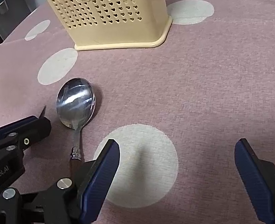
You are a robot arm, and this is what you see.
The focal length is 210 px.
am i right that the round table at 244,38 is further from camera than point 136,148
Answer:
yes
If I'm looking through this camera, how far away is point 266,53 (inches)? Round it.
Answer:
around 7 inches
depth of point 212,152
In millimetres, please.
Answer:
around 139 millimetres
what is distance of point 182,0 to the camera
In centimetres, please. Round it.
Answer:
around 27 centimetres
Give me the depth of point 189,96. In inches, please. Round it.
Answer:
around 7 inches
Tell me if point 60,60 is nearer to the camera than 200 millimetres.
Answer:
no
